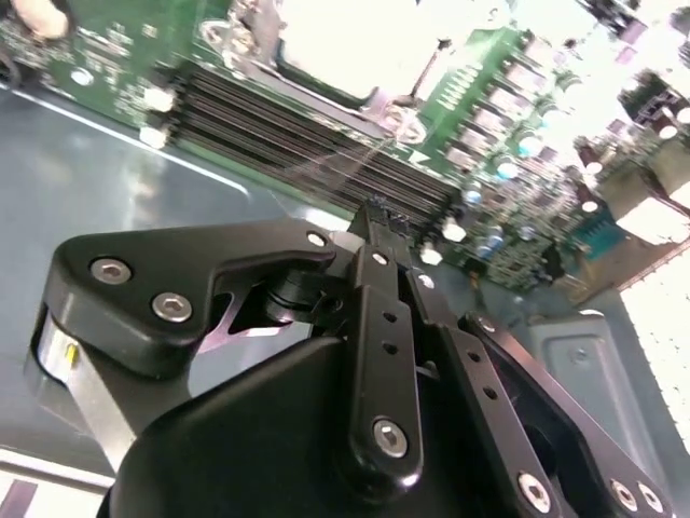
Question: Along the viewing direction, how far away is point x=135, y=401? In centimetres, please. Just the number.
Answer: 6.5

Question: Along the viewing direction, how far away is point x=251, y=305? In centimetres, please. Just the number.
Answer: 10.7

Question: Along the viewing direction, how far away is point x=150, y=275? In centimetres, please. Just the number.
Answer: 7.4

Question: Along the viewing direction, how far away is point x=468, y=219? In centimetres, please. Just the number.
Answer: 20.4

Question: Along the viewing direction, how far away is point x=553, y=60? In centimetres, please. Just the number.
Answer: 16.4

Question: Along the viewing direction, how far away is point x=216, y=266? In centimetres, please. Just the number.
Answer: 8.5

